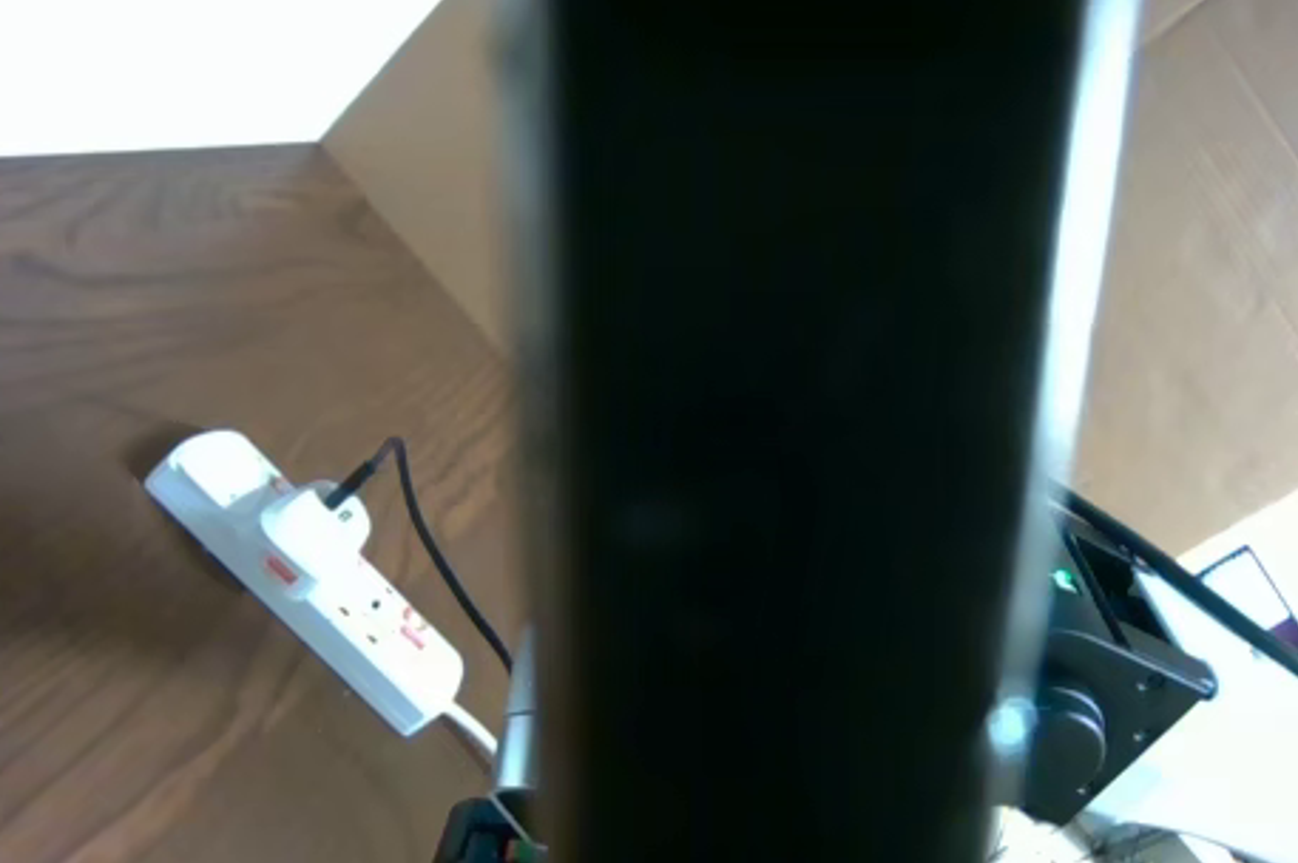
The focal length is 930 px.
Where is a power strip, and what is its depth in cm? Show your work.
Position in the image: (285, 543)
Edges: (192, 438), (457, 691)
Span in the image = √((457 − 192)² + (691 − 438)²) = 366 px
True span ≈ 20.5 cm
Distance from the camera = focal length × true span ÷ span in the image = 930 × 20.5 ÷ 366 = 52.1 cm
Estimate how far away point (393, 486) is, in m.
0.658
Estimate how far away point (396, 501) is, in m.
0.653
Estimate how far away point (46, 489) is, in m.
0.447
